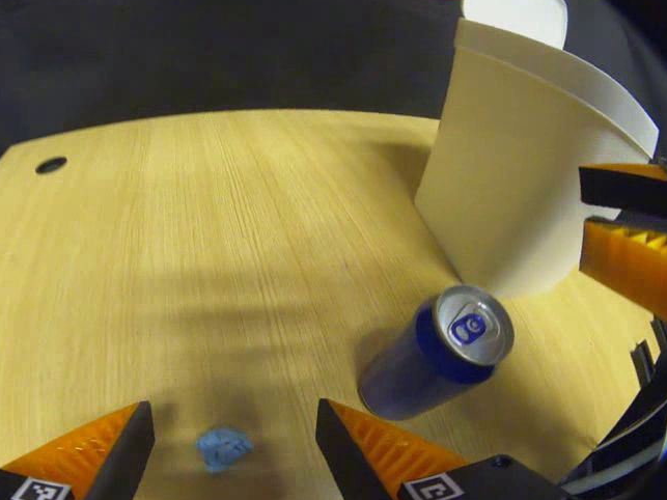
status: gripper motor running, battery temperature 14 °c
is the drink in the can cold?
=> i can't tell how cold it is from a photo.
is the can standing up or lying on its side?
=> standing upright
Give the 3D distance separating the wooden desktop at (146, 283) and the point at (222, 449). A rough figure will do.
=> ~15 cm
For pixel (188, 262) and the pop can at (434, 353), which is farther from the camera?
=> Pixel (188, 262) is the more distant one.
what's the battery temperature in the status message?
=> 14 °c
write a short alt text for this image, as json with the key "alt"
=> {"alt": "a blue can and a white bin on a wooden table, seen between orange and black gripper fingers"}
